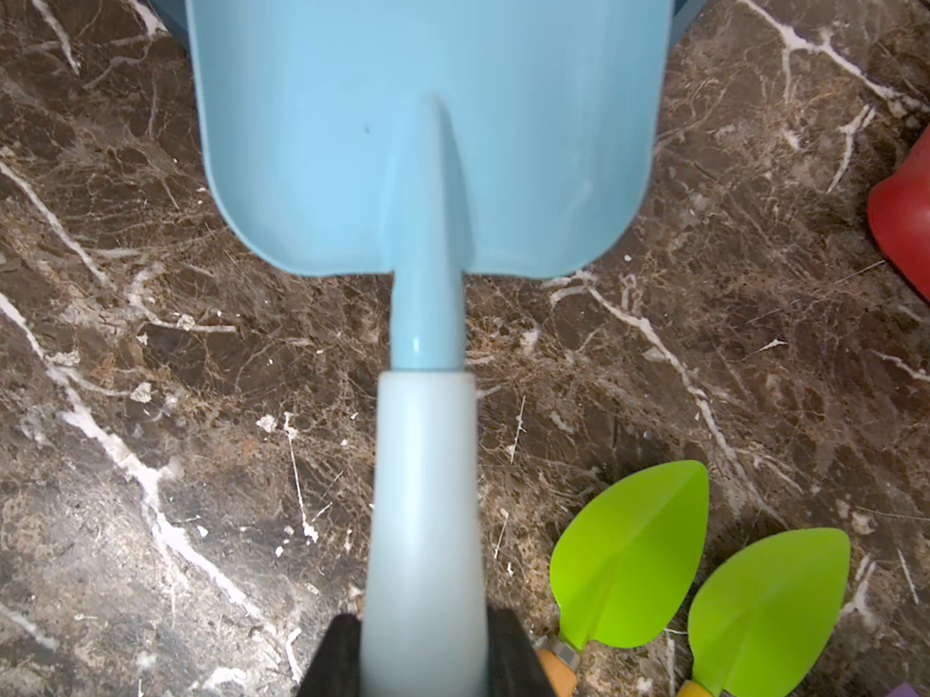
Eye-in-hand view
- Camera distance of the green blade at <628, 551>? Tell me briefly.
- About 252 mm.
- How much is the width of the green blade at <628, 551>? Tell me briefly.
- Maybe 81 mm.
